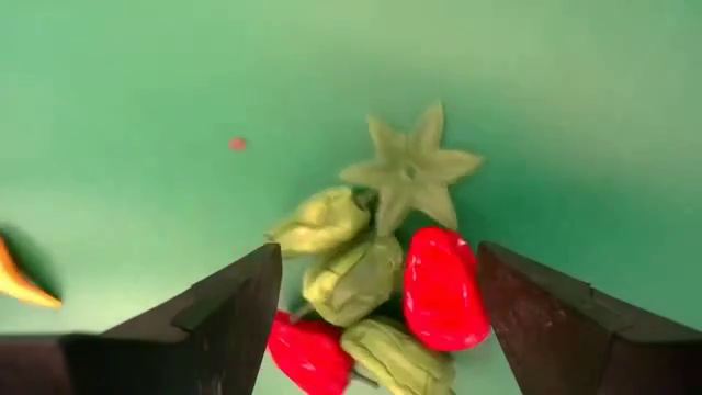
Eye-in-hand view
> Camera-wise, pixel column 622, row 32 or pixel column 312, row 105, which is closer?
Pixel column 622, row 32.
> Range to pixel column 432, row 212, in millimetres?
122 millimetres.
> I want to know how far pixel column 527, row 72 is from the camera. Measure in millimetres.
115 millimetres.
